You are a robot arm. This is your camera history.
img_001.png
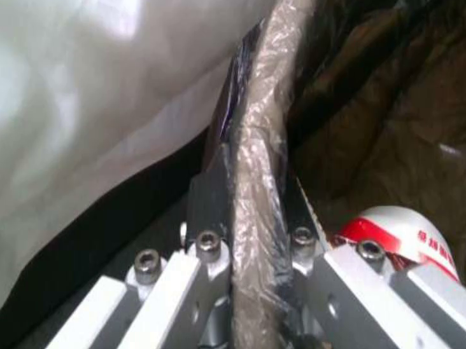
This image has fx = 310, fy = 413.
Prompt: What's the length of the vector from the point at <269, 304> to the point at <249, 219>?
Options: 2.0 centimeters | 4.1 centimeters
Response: 2.0 centimeters

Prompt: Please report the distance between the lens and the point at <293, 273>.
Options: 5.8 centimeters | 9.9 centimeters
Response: 9.9 centimeters

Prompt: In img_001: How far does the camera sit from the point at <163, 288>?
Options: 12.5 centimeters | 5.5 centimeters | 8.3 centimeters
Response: 8.3 centimeters

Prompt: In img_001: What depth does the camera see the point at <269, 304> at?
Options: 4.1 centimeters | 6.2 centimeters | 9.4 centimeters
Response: 9.4 centimeters

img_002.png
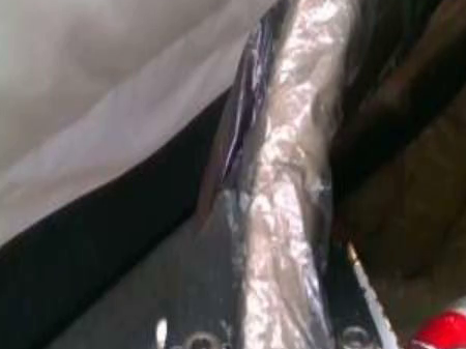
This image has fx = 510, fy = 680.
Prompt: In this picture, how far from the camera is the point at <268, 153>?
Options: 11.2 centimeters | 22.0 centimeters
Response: 11.2 centimeters

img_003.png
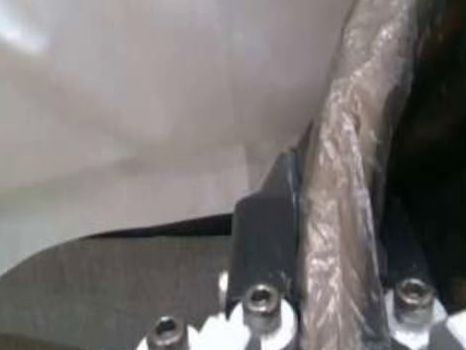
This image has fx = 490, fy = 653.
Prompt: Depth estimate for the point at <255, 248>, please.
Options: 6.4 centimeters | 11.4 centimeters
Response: 11.4 centimeters

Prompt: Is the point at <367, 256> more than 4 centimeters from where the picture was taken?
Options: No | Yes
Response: Yes

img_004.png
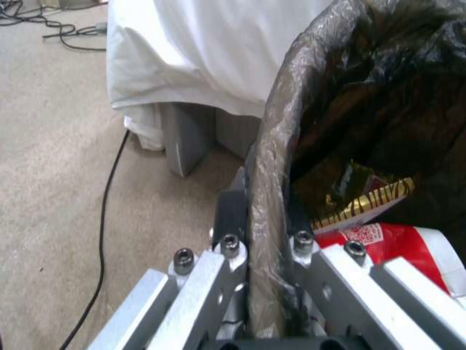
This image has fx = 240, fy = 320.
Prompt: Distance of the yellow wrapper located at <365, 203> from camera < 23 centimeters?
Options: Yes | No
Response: Yes

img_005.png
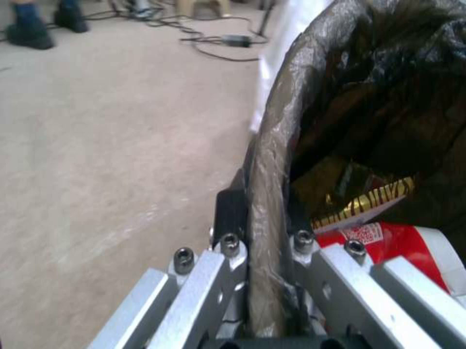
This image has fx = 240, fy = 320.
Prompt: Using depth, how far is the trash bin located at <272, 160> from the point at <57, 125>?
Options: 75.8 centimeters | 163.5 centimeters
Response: 75.8 centimeters

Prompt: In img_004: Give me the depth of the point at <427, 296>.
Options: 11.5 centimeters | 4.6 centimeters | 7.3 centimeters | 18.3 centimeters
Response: 7.3 centimeters

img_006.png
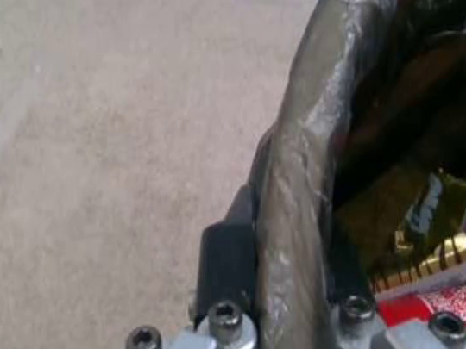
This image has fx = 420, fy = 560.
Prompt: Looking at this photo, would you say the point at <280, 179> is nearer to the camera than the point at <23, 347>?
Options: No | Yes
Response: Yes

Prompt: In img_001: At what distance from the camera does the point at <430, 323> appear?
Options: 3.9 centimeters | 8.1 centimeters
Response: 8.1 centimeters

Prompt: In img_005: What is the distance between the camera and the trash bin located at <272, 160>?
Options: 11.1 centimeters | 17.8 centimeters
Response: 11.1 centimeters

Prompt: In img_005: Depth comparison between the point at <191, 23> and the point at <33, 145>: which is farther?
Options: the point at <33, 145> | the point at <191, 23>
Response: the point at <191, 23>

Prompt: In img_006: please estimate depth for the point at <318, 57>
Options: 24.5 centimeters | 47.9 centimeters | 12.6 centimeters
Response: 12.6 centimeters

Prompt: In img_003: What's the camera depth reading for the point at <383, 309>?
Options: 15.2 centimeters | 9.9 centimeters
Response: 9.9 centimeters

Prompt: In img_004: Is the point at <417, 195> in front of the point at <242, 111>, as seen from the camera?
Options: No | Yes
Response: Yes

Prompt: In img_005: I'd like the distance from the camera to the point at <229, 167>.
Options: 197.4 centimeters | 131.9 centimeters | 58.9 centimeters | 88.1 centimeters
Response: 58.9 centimeters

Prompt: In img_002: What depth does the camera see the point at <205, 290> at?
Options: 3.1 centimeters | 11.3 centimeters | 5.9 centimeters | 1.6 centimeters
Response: 11.3 centimeters

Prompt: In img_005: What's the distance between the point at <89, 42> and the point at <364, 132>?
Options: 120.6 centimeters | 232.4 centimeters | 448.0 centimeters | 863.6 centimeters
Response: 120.6 centimeters

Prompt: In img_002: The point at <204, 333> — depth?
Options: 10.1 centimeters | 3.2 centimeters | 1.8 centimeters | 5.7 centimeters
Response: 10.1 centimeters

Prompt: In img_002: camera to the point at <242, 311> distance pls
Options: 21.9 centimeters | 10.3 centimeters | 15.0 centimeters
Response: 10.3 centimeters

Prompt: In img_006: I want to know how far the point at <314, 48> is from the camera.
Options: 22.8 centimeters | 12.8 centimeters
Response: 12.8 centimeters

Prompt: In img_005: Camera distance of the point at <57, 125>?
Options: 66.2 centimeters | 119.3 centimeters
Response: 66.2 centimeters

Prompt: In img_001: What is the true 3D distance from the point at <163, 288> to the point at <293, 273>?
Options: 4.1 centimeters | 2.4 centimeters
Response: 4.1 centimeters

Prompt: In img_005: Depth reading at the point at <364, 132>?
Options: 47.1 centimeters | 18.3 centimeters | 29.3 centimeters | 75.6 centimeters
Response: 18.3 centimeters

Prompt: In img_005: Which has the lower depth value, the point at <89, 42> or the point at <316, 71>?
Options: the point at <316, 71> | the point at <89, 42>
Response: the point at <316, 71>

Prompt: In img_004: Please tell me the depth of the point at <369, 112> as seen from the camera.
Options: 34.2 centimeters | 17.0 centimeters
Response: 17.0 centimeters

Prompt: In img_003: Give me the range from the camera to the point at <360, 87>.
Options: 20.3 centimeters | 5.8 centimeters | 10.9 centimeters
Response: 10.9 centimeters

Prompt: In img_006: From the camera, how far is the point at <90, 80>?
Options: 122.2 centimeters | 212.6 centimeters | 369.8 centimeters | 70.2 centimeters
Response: 70.2 centimeters

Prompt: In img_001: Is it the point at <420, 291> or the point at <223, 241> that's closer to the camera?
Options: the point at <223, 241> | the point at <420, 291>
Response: the point at <420, 291>

